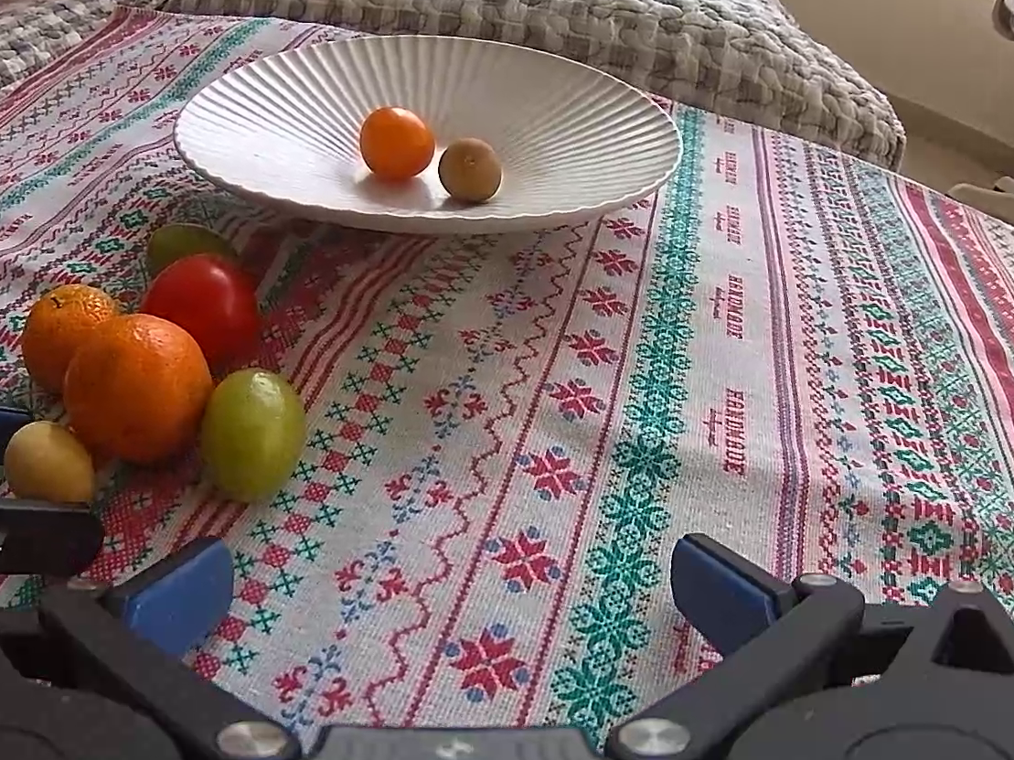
The photo places the white ribbed plate at a depth of 288 millimetres.
The span of the green fruit located at (251, 440) from edge to edge is 26 millimetres.
Measured point to point, the white ribbed plate located at (581, 143) and the green fruit located at (251, 440) are 208 millimetres apart.
Of the green fruit located at (251, 440) and the red tomato, the shallower in depth is the green fruit.
